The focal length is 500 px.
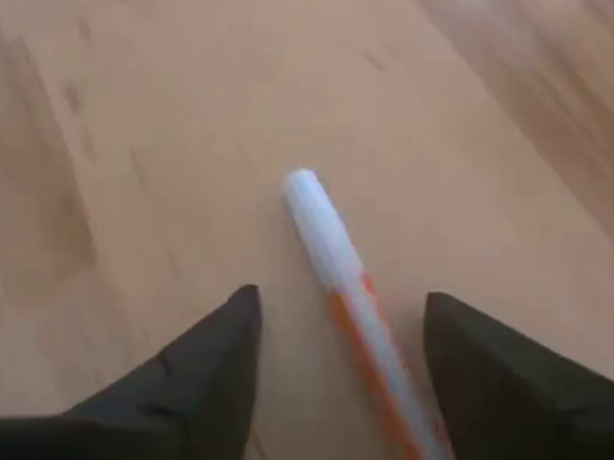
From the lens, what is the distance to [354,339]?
0.305 feet

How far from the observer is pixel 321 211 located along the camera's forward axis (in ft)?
0.333

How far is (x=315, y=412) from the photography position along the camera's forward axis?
0.091 meters

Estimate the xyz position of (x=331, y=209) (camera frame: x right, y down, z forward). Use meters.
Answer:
(0.005, -0.004, 0.102)

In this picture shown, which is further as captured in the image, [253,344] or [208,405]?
[253,344]

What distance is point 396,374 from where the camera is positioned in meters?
0.091

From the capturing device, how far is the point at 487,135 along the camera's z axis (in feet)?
0.368

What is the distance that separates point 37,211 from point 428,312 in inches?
3.16

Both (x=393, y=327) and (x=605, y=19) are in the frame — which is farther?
(x=605, y=19)

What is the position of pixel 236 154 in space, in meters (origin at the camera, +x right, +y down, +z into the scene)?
(-0.015, -0.016, 0.108)

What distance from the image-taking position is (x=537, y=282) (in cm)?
10.2

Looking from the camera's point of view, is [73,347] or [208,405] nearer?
[208,405]

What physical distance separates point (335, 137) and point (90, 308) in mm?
60

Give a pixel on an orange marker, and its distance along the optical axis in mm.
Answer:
(352, 307), 94 mm

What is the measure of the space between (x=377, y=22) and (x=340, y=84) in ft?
0.075

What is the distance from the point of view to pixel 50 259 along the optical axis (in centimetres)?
9.6

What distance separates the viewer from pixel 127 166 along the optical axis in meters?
0.104

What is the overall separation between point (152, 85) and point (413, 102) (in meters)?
0.058
